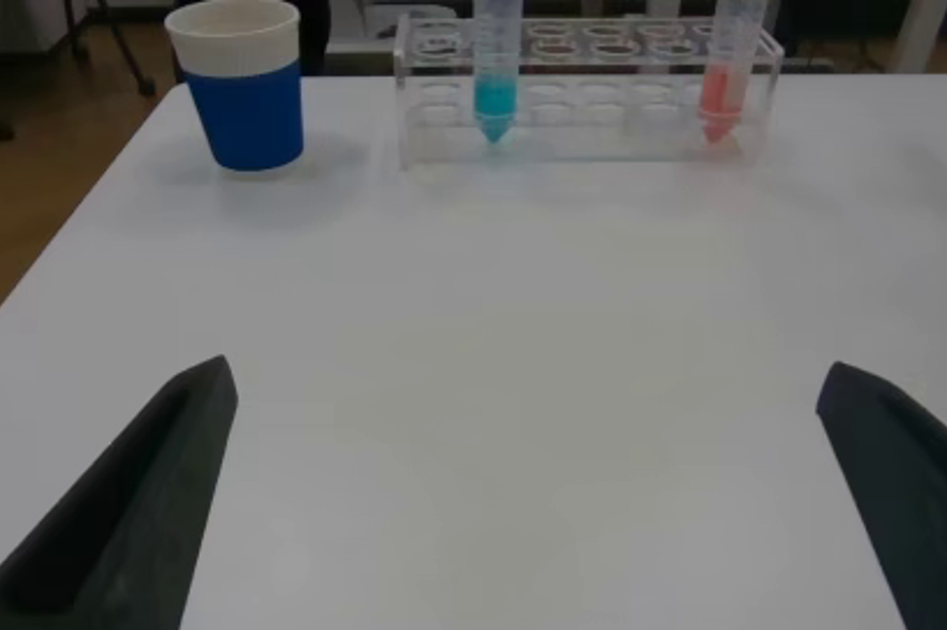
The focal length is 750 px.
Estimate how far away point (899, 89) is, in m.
0.599
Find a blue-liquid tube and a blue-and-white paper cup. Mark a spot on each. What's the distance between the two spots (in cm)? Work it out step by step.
Blue-liquid tube: pixel (494, 123), depth ≈ 47.8 cm
Blue-and-white paper cup: pixel (237, 45), depth ≈ 41.5 cm
Difference in the image plane ≈ 14.7 cm
Depth difference = 47.8 - 41.5 = 6.3 cm
Straight-line distance = √(difference in the image plane² + depth difference²) = √(14.7² + 6.3²) = 16.0 cm
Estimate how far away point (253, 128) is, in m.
0.454
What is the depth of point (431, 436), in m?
0.316
